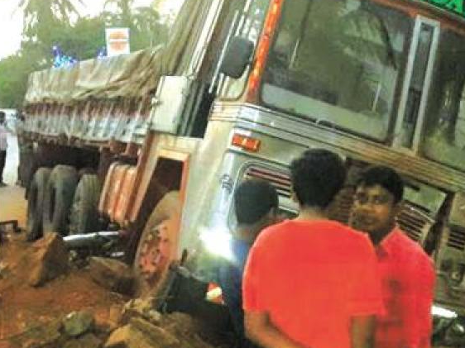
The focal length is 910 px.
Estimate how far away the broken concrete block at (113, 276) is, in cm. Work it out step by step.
Opposite edges: (86, 265), (134, 282)
Real size ≈ 39.4 cm
Size in pixels = √((134 − 86)² + (282 − 265)²) = 51 px
Depth = focal length × real size ÷ size in pixels = 910 × 39.4 ÷ 51 = 703.0 cm
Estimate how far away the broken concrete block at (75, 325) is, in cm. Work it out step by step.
Opposite edges: (61, 324), (93, 324)
Real size ≈ 19.2 cm
Size in pixels = 93 − 61 = 32 px
Depth = focal length × real size ÷ size in pixels = 910 × 19.2 ÷ 32 = 546.0 cm
